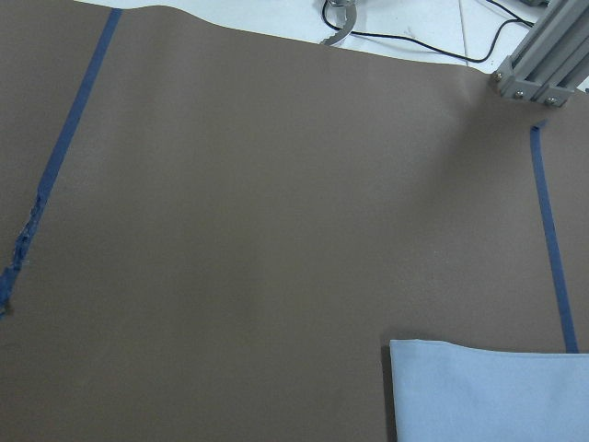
Is the separation between the spot at pixel (55,368) and the camera under 51cm? (yes/no) Yes
Figure out whether the spot at pixel (271,165) or the spot at pixel (38,269) is nearer the camera. spot at pixel (38,269)
In this picture, how far from the camera is the spot at pixel (570,212) in cm? 36.7
